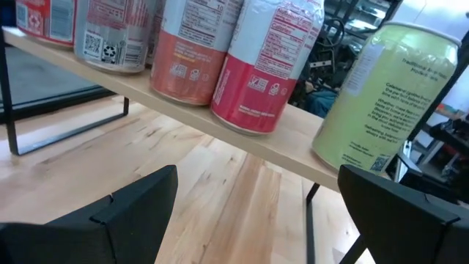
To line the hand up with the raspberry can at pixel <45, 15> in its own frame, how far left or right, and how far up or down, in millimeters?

Move the gripper 198 millimeters left and 86 millimeters up.

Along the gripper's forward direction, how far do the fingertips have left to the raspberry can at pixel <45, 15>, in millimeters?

About 158 millimeters, forward only.

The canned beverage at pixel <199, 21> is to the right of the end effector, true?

No.

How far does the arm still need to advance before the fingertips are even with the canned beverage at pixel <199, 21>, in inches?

I'd say 4.5 inches.

